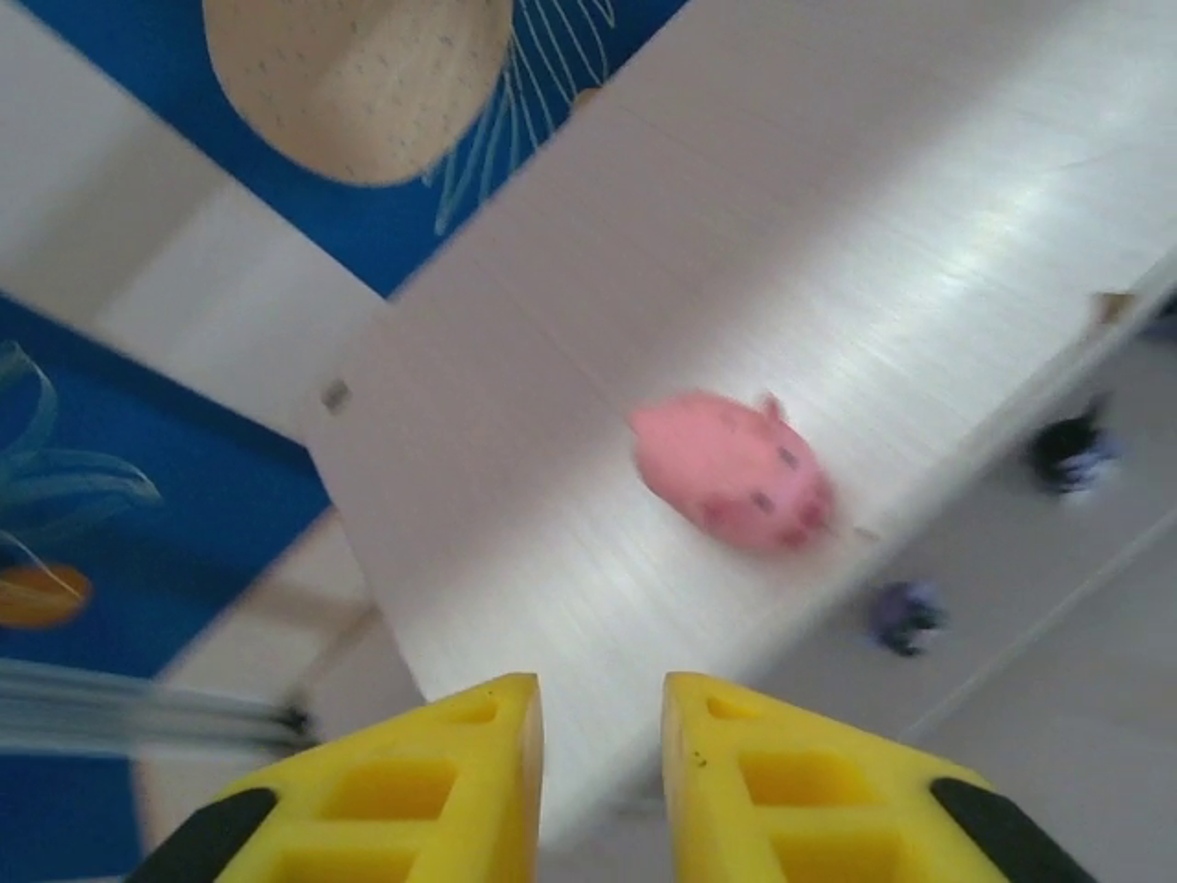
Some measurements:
[request] The pink pig at (729,464) — how wide is it in reality? No need to be exact.
[reply] Roughly 3 cm
[request] The dark figurine at (909,617) — depth? No need to be exact.
[reply] Roughly 36 cm
[request] What's the depth of the pink pig at (729,464) in this frame? No need to be exact.
[reply] Roughly 16 cm
